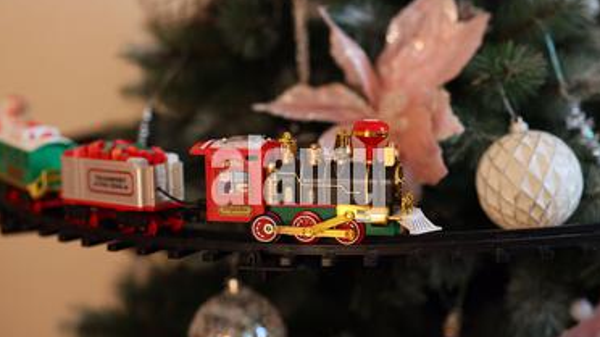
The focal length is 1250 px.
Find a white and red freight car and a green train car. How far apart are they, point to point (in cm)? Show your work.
White and red freight car: at (123, 186), depth ≈ 102.7 cm
Green train car: at (28, 158), depth ≈ 111.4 cm
Difference across the image ≈ 10.0 cm
Depth difference = 111.4 - 102.7 = 8.7 cm
Straight-line distance = sqrt(difference across the image^2 + depth difference^2) = sqrt(10.0^2 + 8.7^2) = 13.3 cm
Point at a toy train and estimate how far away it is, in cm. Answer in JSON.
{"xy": [231, 183], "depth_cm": 97.0}
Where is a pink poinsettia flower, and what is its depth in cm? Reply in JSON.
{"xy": [397, 81], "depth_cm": 106.2}
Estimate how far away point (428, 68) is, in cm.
104.8
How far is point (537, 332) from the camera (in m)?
1.108
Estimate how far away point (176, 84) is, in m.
1.256
